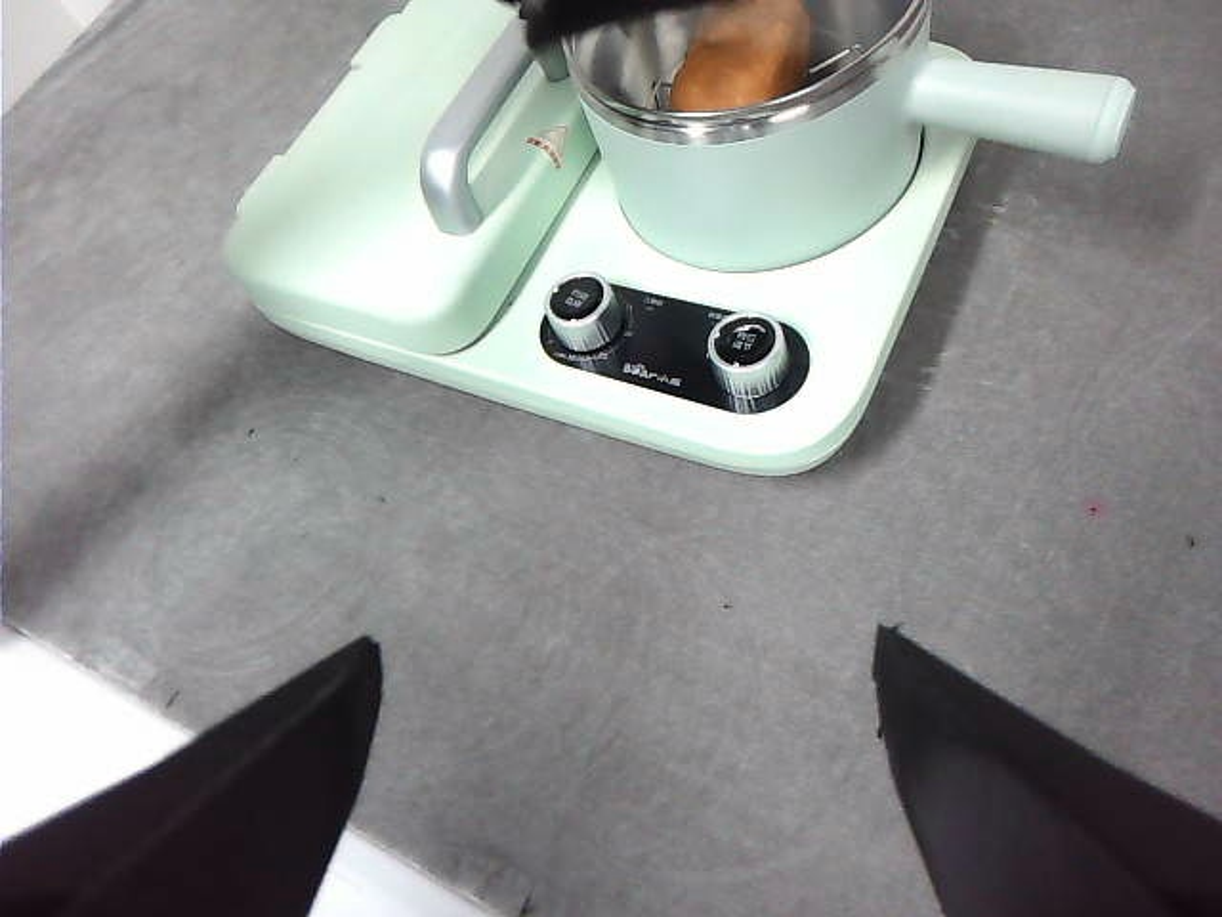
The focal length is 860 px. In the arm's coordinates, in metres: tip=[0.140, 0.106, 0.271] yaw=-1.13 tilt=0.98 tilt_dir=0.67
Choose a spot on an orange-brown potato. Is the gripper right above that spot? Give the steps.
Orange-brown potato: pixel (749, 56)
Going straight down, the gripper lands at: (834, 884)
Error right in the image ≈ 0.017 m (measured in the arm's xy plane; from this camera angle, the point appears left of the landing spot)
Error up in the image ≈ 0.310 m
Image right, in the arm's axes = (cos(yaw), sin(yaw)) = (cos(-1.13), sin(-1.13)) = (0.427, -0.904)
Image up, in the arm's axes = (-sin(yaw), cos(yaw)) = (0.904, 0.427)
Move = error right · image right + error up · image up = 0.017 · (0.427, -0.904) + 0.310 · (0.904, 0.427) = (0.287, 0.117) m
Goal = tip + move = (0.140, 0.106) + (0.287, 0.117) = (0.427, 0.223) m
Length of the move = √(0.287² + 0.117²) = 0.310 m
Lined up (within 0.02 m)? 0.310 ≥ 0.02, so no
